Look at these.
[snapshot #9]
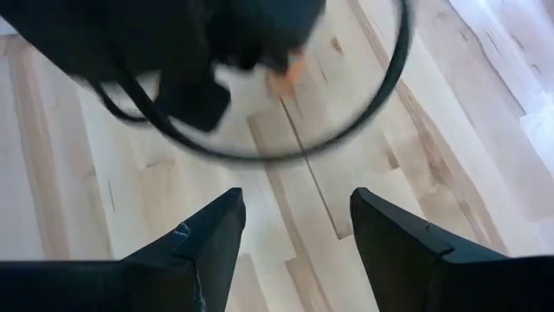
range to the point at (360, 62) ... 0.318 m
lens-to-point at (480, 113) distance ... 0.295 m
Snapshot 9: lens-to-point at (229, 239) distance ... 0.085 m
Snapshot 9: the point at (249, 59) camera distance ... 0.211 m
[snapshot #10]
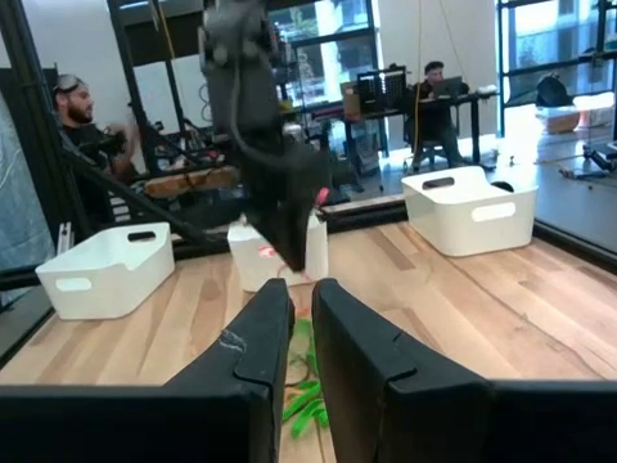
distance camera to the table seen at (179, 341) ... 0.483 m
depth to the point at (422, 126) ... 3.644 m
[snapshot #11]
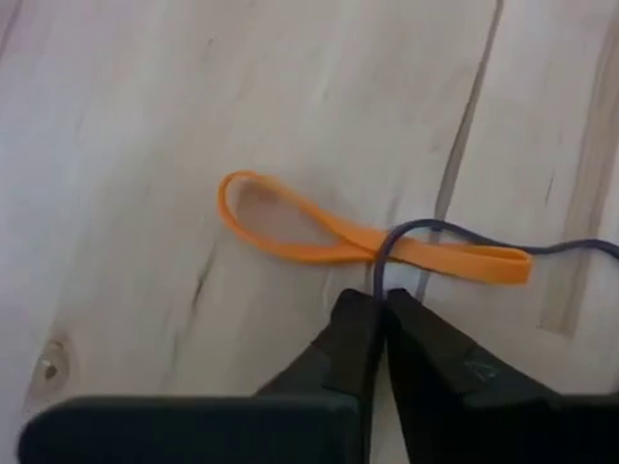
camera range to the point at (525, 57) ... 0.092 m
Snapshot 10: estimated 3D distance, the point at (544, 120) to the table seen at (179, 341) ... 4.552 m
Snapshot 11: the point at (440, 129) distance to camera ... 0.091 m
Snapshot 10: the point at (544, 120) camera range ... 4.183 m
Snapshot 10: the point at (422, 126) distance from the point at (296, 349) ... 3.497 m
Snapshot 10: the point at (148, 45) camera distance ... 2.495 m
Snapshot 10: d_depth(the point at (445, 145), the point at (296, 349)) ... 3.248 m
